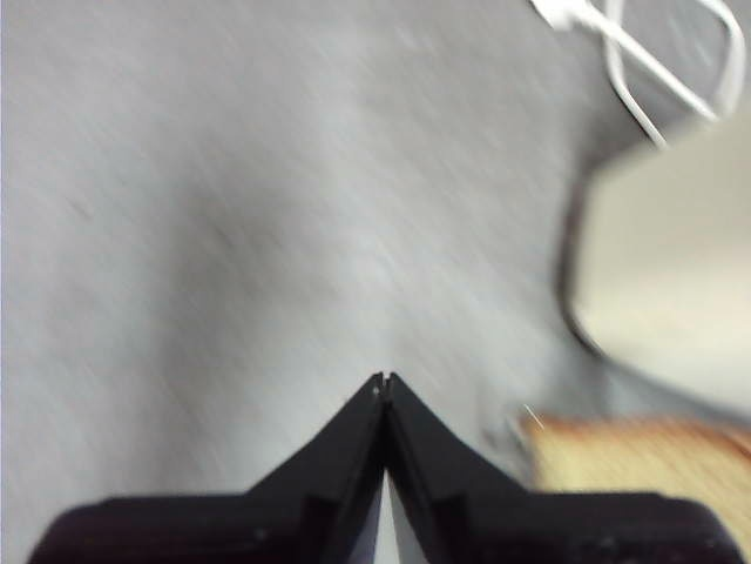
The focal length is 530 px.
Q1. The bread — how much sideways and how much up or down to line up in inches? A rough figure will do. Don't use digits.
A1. five inches right, four inches down

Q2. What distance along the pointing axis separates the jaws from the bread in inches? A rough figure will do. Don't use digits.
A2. four inches

